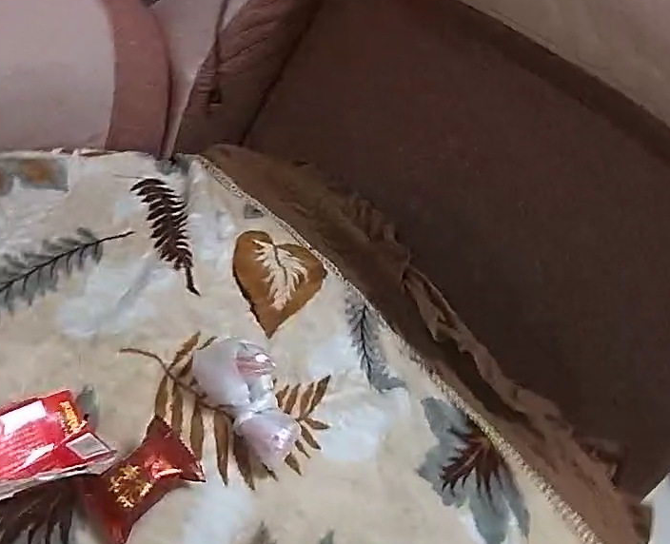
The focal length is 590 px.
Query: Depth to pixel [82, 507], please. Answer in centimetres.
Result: 29.3 centimetres
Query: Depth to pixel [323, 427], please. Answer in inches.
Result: 17.1 inches
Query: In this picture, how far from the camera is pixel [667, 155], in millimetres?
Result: 513 millimetres
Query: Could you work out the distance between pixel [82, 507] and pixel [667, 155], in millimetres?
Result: 589 millimetres
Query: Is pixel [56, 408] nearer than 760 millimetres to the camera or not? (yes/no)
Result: yes
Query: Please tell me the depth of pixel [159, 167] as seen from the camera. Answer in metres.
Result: 0.693 metres
